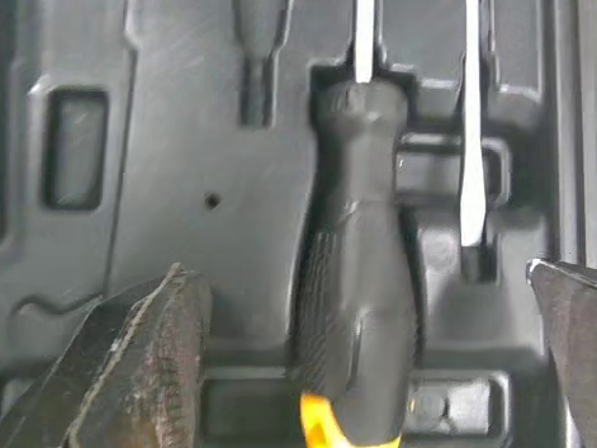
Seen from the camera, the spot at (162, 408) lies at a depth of 70 millimetres.
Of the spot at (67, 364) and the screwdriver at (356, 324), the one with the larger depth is the screwdriver at (356, 324).
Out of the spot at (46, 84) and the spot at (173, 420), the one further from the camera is the spot at (46, 84).
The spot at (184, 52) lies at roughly 111 millimetres from the camera.
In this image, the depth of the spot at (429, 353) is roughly 106 millimetres.
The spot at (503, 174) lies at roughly 122 millimetres from the camera.
